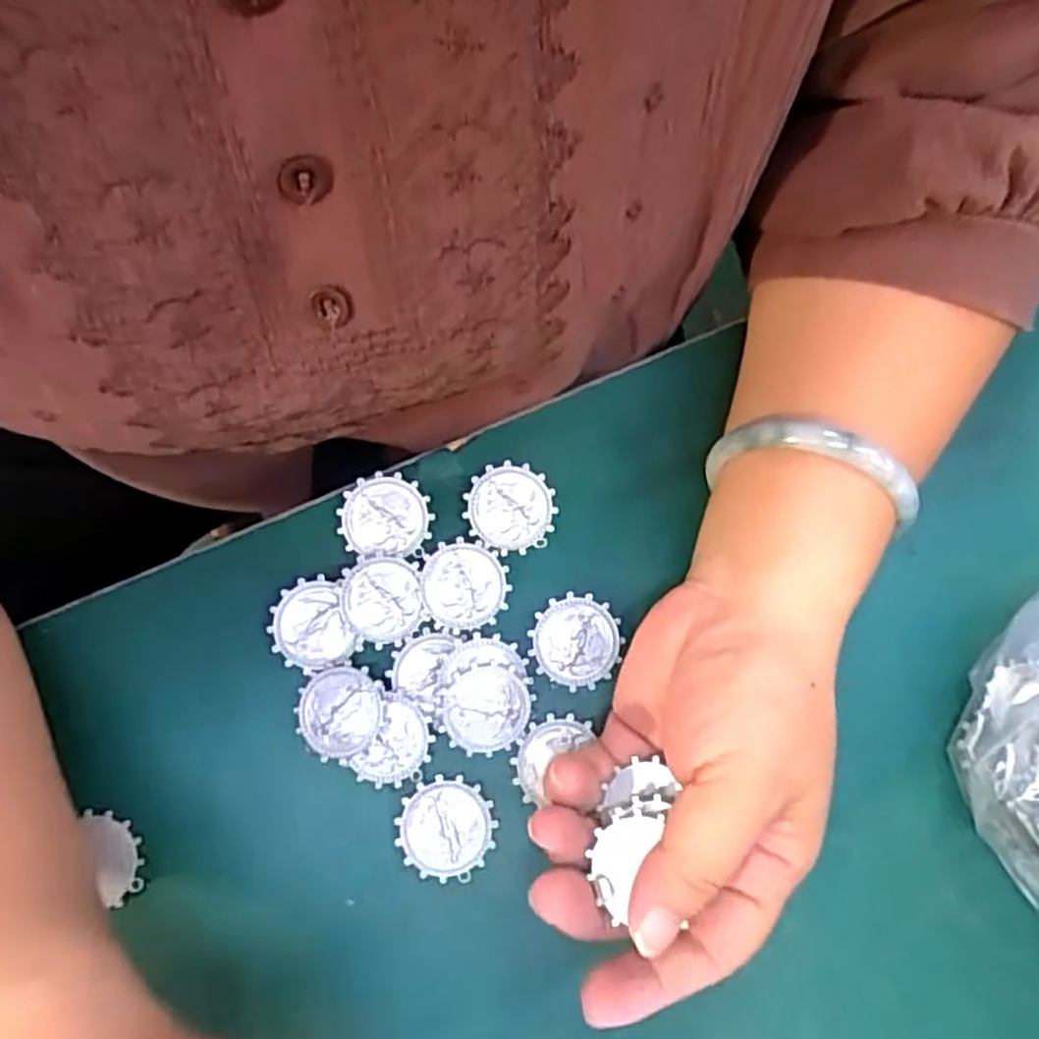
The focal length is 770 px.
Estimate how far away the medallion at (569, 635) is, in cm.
28.1
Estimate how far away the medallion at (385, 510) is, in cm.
28.8
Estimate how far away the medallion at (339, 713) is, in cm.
27.4
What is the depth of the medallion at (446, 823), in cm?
26.9
